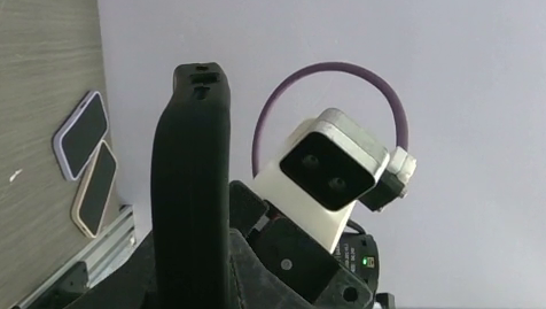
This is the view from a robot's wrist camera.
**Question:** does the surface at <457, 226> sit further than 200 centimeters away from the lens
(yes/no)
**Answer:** no

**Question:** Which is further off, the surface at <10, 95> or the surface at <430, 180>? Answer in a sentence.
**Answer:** The surface at <430, 180>, it's more distant.

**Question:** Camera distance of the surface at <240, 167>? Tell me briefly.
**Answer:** 86.8 centimeters or so.

